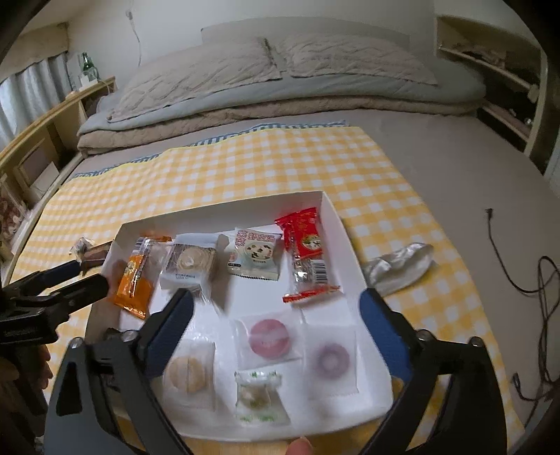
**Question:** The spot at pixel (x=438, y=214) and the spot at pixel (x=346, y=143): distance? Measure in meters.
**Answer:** 0.250 meters

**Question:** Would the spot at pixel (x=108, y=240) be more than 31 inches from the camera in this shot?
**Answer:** no

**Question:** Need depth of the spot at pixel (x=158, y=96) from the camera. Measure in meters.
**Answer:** 0.600 meters

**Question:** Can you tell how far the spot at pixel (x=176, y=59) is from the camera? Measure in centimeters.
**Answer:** 63.4 centimeters

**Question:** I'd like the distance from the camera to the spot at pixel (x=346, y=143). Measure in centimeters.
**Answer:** 44.0 centimeters

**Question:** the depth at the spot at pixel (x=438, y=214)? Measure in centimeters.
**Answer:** 30.1 centimeters

